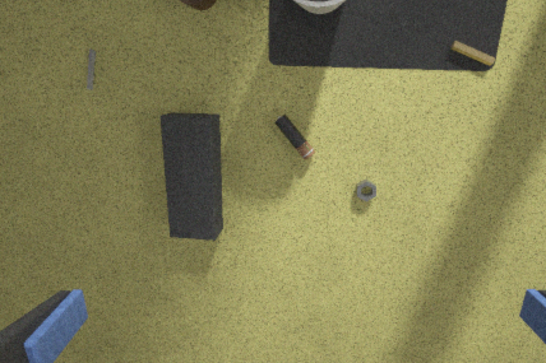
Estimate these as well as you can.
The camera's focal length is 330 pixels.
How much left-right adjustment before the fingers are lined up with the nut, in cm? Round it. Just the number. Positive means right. +8
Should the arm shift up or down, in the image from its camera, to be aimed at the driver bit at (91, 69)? up
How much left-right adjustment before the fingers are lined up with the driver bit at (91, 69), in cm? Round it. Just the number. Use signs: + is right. -20
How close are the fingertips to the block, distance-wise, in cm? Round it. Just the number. 28
